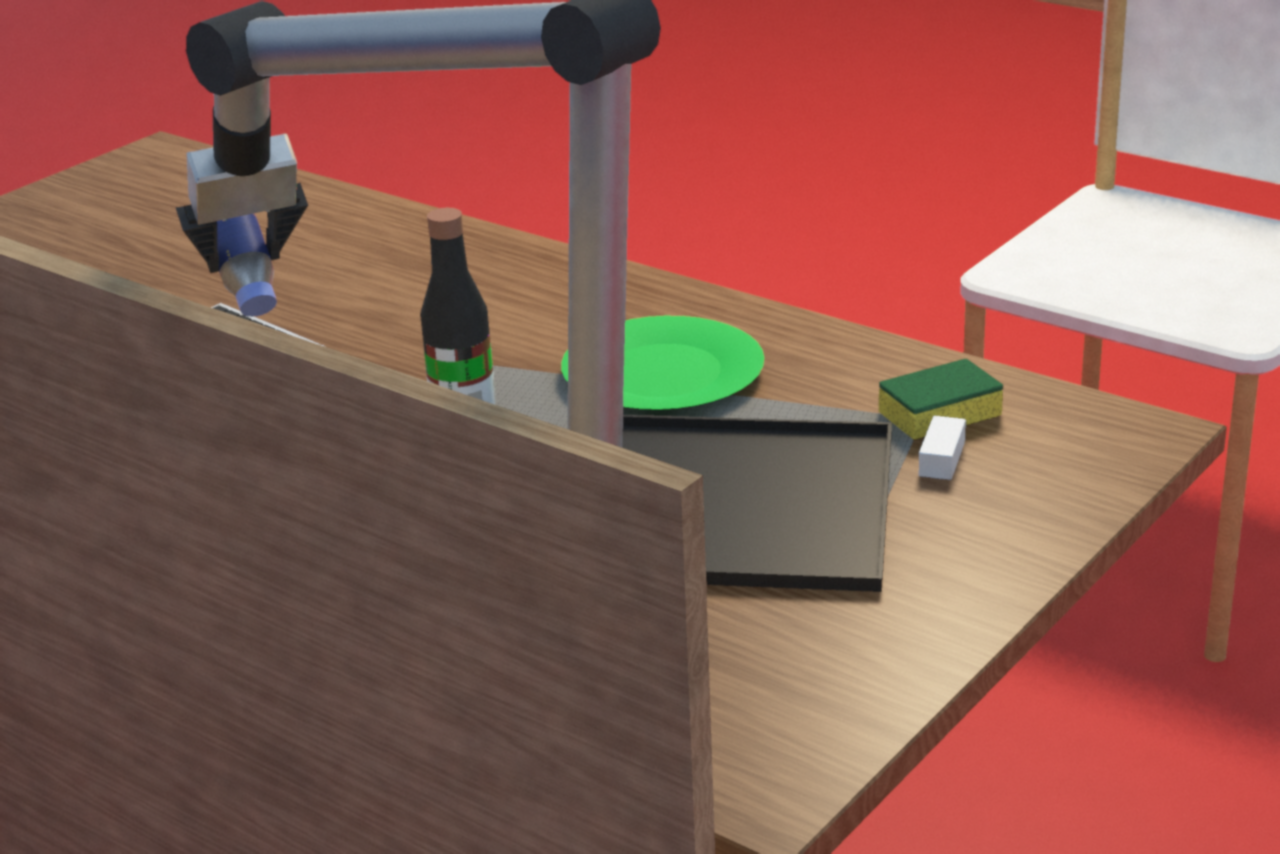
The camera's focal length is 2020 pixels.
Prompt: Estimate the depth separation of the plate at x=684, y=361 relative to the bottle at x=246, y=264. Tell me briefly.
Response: 37 centimeters behind.

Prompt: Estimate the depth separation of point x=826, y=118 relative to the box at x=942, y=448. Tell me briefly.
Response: 277 centimeters behind.

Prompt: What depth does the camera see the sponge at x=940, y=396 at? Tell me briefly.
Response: About 184 centimeters.

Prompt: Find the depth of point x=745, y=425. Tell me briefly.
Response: It's about 186 centimeters away.

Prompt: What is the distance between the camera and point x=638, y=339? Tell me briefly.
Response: Around 202 centimeters.

